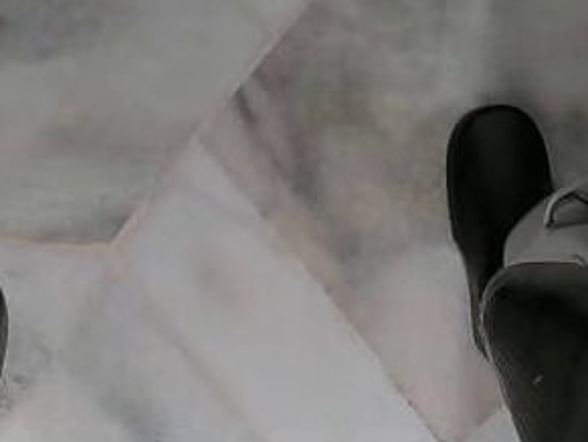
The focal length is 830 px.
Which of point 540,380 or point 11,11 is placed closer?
point 540,380

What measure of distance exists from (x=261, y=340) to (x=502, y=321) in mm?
548

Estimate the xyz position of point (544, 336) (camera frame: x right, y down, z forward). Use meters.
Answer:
(0.026, 0.012, 0.090)

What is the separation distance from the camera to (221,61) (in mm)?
611

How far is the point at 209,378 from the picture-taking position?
2.127ft

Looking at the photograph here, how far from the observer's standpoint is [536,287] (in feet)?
0.311

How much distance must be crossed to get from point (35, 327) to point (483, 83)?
1.314 ft

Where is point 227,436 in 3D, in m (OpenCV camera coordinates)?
(-0.056, 0.177, 0.655)

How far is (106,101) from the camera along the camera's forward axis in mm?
621

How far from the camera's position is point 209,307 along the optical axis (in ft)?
2.096

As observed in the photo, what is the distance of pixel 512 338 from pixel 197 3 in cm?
54.7

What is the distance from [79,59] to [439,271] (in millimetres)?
319

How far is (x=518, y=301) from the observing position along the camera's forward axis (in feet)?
0.318

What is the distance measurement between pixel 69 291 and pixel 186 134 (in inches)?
6.40

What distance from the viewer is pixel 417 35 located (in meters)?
0.599

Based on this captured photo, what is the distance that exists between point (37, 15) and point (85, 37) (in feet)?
0.140

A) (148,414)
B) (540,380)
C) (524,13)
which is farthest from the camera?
(148,414)

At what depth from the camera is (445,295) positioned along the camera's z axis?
625mm

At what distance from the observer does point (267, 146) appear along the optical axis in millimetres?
618

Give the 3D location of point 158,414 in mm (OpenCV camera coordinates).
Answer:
(-113, 161, 657)

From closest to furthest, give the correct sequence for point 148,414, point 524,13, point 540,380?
point 540,380 → point 524,13 → point 148,414

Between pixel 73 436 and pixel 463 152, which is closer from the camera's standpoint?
pixel 463 152
